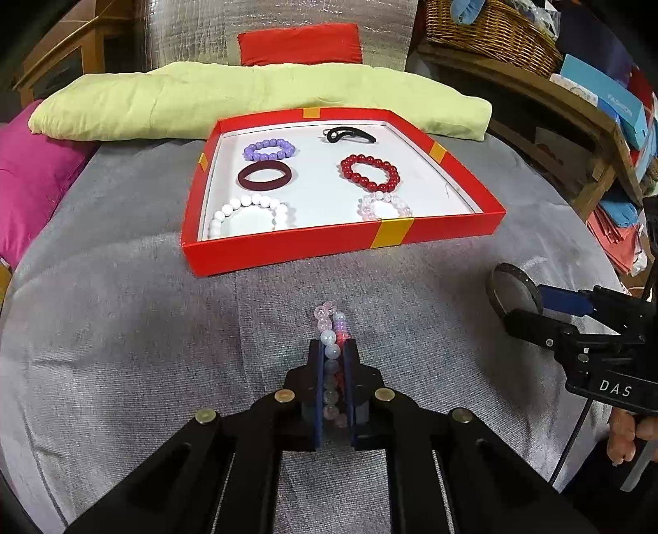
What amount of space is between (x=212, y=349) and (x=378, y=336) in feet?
0.31

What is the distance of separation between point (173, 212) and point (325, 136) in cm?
21.1

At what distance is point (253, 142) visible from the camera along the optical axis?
275 mm

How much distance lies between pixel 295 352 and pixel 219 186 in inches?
6.88

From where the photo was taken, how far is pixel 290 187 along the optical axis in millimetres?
213

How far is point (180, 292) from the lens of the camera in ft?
0.48

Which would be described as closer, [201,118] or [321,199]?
[321,199]

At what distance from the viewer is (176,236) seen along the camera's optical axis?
17.7 centimetres

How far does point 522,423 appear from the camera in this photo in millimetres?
105

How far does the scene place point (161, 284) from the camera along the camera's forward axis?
14.8 cm

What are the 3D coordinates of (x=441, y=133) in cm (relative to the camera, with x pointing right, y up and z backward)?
(21.5, 28.3, -38.5)

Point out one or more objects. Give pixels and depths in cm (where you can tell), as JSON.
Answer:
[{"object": "red cushion", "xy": [299, 43]}, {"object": "pink cushion", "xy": [28, 180]}, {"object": "black hair tie", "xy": [344, 131]}, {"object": "wicker basket", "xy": [489, 32]}, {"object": "lime green cushion", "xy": [246, 94], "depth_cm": 27.0}, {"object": "red tray", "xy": [288, 254], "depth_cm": 16.1}]

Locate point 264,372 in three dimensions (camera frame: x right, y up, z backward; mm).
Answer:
(-33, -47, -121)

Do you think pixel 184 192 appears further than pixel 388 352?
Yes

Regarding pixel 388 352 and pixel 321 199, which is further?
pixel 321 199

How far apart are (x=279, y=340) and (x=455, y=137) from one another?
1.678 ft

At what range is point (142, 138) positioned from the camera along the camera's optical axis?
256mm

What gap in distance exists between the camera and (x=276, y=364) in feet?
0.41
